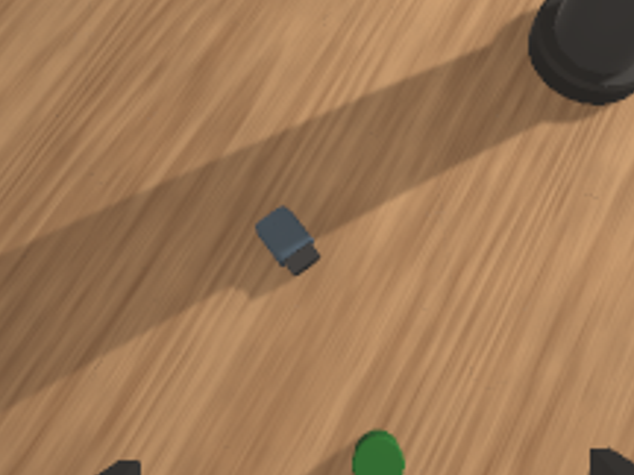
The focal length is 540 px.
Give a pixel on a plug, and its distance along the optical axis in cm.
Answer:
[289, 241], 33.1 cm

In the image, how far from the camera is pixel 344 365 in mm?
324

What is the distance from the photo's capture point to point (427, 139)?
35.7 cm

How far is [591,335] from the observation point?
312 millimetres

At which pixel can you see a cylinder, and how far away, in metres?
(377, 461), 0.268 metres

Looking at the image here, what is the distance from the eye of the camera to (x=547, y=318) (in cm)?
31.7
